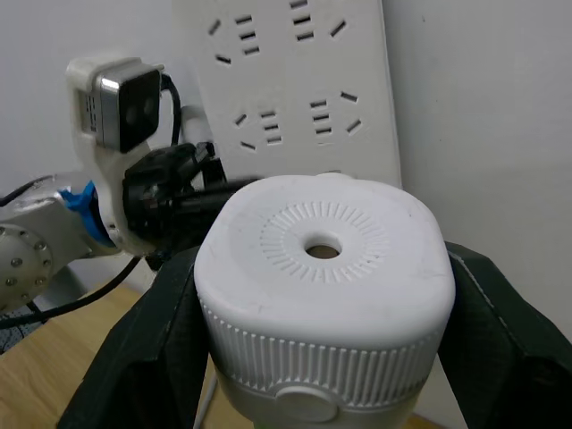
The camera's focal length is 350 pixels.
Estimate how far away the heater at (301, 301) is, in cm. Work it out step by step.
True size: about 4.9 cm
Edge pixels: (199, 301), (453, 301)
Apparent size = 453 - 199 = 254 px
Depth = focal length * true size / apparent size = 350 * 4.9 / 254 = 6.8 cm
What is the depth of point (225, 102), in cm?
16.9
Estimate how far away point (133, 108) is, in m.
0.17
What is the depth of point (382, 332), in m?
0.06
